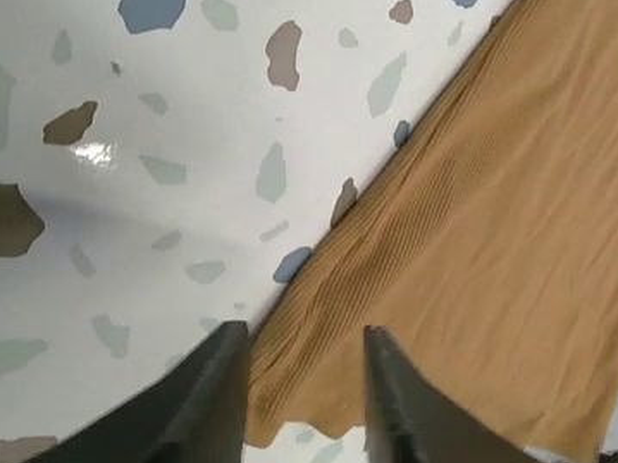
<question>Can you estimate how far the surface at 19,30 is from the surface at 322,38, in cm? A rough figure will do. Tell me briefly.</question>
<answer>Straight line: 8 centimetres.</answer>
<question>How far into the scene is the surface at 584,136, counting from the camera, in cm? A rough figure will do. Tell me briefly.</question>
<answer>Looks like 31 centimetres.</answer>
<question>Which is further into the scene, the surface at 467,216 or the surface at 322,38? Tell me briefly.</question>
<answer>Probably the surface at 467,216.</answer>
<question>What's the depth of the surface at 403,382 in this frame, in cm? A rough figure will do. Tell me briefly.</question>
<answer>Close to 10 centimetres.</answer>
